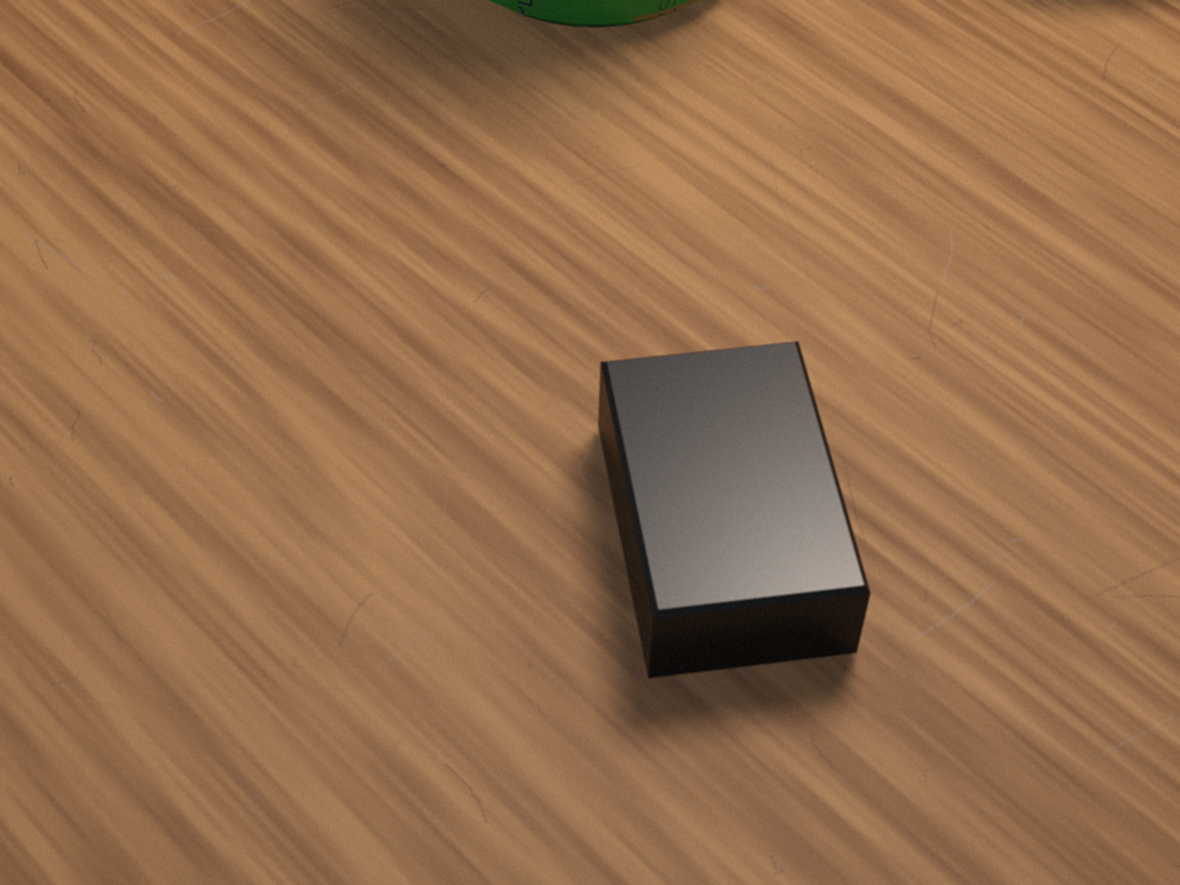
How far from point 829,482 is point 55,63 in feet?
0.706

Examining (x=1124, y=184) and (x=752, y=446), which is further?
(x=1124, y=184)

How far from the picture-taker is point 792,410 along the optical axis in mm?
374

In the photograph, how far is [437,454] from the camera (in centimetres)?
39.4

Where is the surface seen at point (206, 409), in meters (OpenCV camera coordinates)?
(-0.077, -0.007, 0.399)

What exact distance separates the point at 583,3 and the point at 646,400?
4.99 inches

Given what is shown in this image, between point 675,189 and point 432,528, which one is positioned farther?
point 675,189

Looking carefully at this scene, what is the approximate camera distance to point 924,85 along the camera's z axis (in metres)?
0.463

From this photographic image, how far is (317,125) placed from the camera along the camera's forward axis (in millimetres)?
451

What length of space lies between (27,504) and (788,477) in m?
0.145

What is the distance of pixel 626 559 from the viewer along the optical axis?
374 mm

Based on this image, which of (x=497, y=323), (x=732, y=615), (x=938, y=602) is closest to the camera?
(x=732, y=615)

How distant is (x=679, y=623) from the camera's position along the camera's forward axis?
34.9 centimetres

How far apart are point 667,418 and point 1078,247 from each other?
0.378 feet

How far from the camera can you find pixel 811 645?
0.361 metres

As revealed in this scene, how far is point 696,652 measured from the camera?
0.357m

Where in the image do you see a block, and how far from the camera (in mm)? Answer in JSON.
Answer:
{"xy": [729, 510], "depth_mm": 359}

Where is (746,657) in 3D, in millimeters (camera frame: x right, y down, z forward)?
(28, 39, 361)
